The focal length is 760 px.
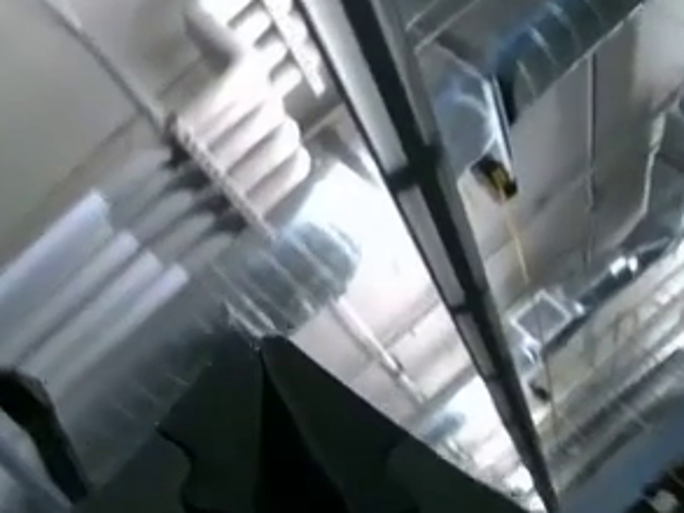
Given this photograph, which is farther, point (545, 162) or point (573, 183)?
point (573, 183)

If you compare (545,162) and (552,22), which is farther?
(545,162)

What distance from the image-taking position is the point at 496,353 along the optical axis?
3.664 meters

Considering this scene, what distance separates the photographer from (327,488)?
70 millimetres

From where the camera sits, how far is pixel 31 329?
2.250 metres

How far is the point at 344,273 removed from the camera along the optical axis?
303.7 centimetres

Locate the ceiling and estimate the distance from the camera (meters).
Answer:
[124,269], 2.337 meters

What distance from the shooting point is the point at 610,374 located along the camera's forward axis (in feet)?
19.761

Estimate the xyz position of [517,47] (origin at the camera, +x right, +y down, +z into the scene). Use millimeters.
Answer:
(616, -760, 2904)

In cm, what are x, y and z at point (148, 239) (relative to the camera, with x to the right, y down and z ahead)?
(-61.2, -5.6, 233.5)

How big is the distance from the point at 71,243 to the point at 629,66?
10.141ft

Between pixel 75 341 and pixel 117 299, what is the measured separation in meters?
0.206

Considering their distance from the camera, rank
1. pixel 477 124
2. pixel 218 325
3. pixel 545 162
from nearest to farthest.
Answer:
pixel 218 325 < pixel 477 124 < pixel 545 162

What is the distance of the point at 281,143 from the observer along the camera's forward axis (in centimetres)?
240.8

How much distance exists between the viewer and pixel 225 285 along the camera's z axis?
2.678 meters

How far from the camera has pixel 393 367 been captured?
3829 millimetres

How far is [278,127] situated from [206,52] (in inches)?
15.57

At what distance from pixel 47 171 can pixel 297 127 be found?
32.53 inches
